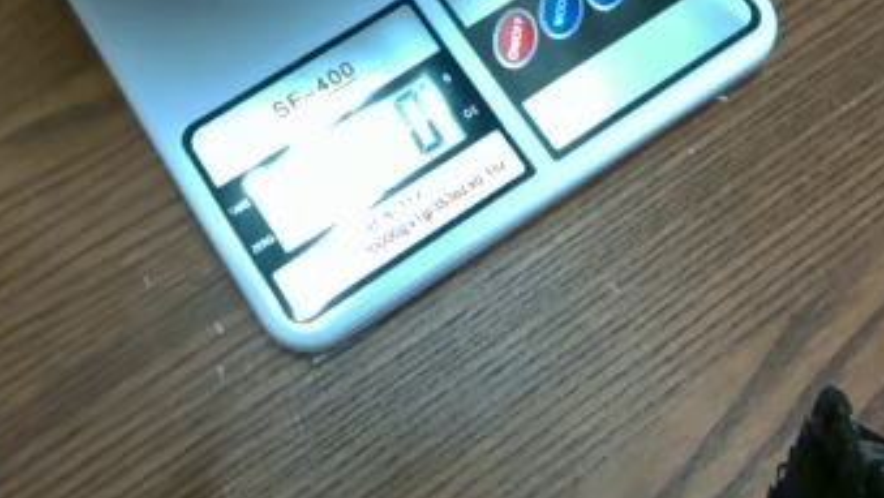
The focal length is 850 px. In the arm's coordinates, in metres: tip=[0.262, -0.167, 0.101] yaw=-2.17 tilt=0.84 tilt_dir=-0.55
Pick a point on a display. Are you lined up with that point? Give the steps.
Display: at (353, 168)
Going straight down, the gripper lands at: (416, 478)
Gap right in the image ≈ -0.014 m
Gap up in the image ≈ 0.069 m
Image right, in the arm's axes = (cos(yaw), sin(yaw)) = (cos(-2.17), sin(-2.17)) = (-0.564, -0.826)
Image up, in the arm's axes = (-sin(yaw), cos(yaw)) = (0.826, -0.564)
Move = gap right × image right + gap up × image up = -0.014 × (-0.564, -0.826) + 0.069 × (0.826, -0.564) = (0.065, -0.027) m
Target = tip + move = (0.262, -0.167) + (0.065, -0.027) = (0.327, -0.194) m
Distance to move = √(0.065² + (-0.027)²) = 0.070 m
Lined up (within 0.02 m)? 0.070 ≥ 0.02, so no
